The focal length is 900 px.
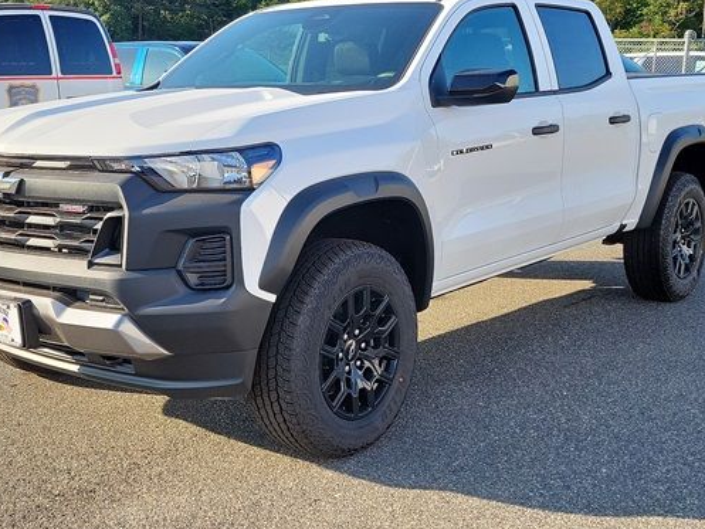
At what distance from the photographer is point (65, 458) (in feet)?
11.9

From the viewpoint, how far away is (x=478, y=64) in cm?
448

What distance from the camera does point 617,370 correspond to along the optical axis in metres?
4.79

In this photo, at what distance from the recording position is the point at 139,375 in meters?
3.22

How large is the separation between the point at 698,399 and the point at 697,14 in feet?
208

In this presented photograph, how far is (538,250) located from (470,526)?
2036 mm

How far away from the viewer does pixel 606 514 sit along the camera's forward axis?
3.27 meters

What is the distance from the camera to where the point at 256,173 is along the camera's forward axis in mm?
3201

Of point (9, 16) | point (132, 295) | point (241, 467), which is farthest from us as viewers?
point (9, 16)

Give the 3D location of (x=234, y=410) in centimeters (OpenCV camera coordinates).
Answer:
(-55, 68, 415)

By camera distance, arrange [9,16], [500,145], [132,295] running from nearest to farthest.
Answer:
[132,295] → [500,145] → [9,16]

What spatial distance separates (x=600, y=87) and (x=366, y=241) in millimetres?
2131

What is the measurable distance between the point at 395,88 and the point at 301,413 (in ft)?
4.83

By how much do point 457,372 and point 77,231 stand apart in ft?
7.45

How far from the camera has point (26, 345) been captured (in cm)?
328

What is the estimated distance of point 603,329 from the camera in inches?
220

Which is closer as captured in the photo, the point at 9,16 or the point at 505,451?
the point at 505,451

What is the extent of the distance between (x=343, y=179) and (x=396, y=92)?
0.59 m

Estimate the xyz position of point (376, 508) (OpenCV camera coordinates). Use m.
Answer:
(0.09, 0.88, 3.28)

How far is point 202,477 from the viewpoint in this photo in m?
3.49

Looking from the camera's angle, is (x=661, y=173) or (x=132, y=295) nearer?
(x=132, y=295)

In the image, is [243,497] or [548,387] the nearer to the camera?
[243,497]

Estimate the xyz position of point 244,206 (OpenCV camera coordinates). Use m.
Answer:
(-0.38, -0.20, 3.13)
